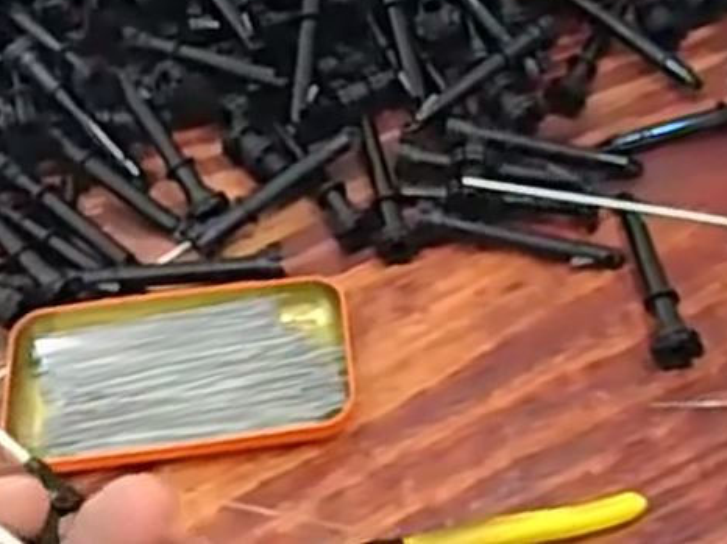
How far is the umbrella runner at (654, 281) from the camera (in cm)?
55.3
